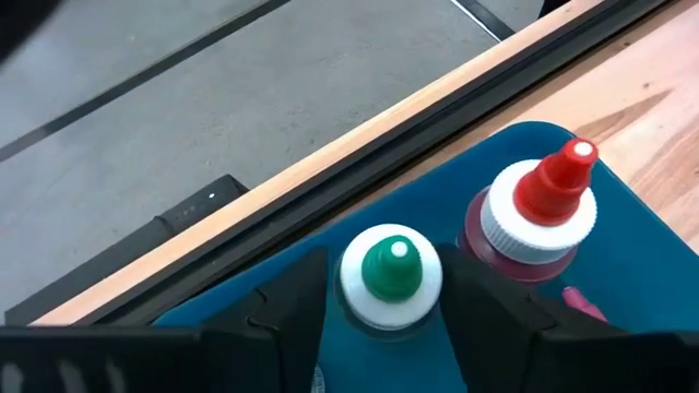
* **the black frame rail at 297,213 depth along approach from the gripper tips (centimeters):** 8
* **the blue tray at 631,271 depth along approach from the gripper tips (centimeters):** 2
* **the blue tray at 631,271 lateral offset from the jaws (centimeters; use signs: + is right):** +10
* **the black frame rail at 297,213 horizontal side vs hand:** left
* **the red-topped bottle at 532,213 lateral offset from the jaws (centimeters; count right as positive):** +4
